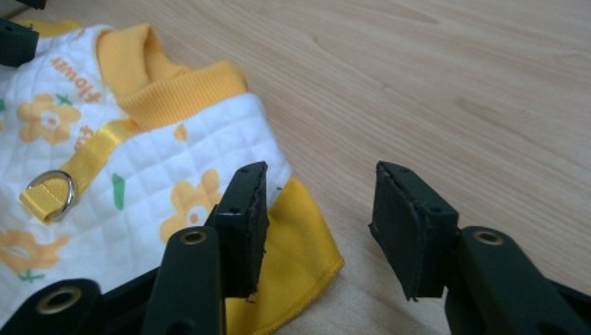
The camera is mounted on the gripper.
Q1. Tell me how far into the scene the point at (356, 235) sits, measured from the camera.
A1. about 4.7 in

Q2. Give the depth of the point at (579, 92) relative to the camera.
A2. about 5.7 in

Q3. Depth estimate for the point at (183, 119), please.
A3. about 5.5 in

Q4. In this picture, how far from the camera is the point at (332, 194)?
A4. about 5.1 in

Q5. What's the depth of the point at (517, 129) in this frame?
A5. about 5.4 in

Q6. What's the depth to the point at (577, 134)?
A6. about 5.3 in

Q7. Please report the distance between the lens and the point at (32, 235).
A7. about 5.2 in

